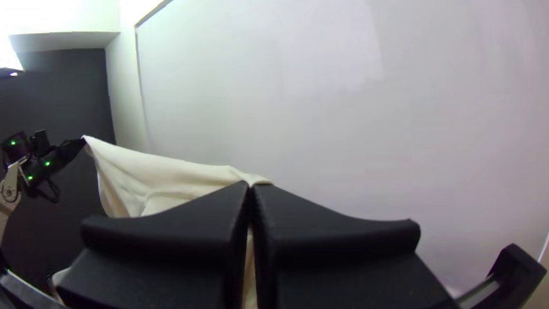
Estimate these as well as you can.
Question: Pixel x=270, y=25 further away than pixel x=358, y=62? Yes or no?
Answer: yes

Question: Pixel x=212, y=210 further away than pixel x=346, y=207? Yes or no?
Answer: no

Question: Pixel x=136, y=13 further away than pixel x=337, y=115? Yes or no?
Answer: yes

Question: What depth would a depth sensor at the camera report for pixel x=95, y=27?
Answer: Somewhere near 1133mm.

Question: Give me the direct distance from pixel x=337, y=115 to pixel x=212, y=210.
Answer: ~661mm

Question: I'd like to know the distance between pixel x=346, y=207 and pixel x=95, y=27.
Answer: It comes to 1802mm.

